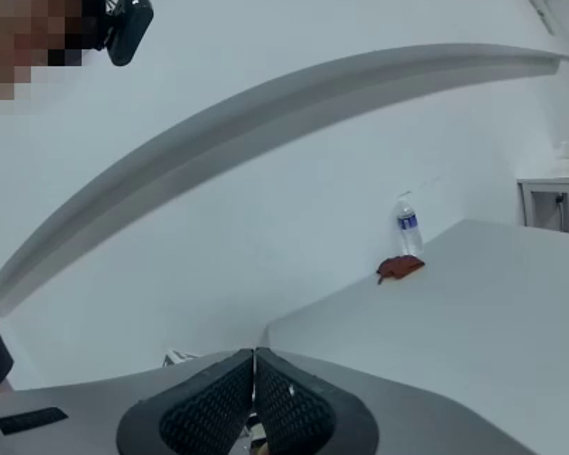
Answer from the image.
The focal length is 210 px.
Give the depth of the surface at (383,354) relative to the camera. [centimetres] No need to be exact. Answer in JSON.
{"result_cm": 43}
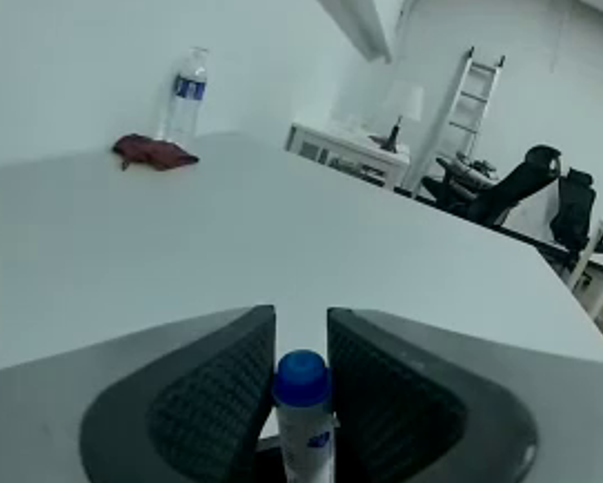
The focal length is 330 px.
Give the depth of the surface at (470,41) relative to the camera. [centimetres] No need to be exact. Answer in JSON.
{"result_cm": 287}
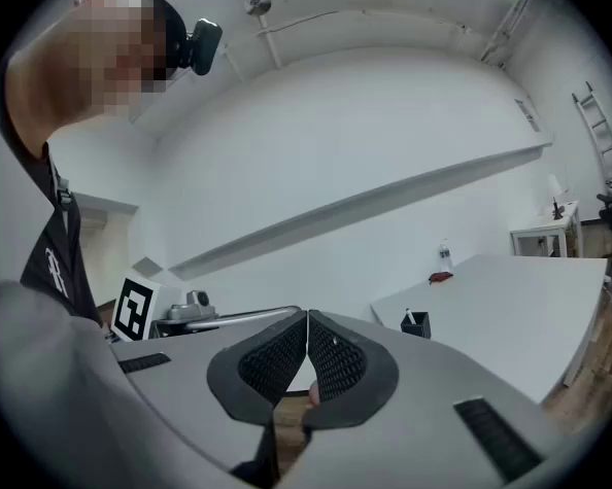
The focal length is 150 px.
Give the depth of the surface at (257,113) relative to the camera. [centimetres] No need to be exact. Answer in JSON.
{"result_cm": 87}
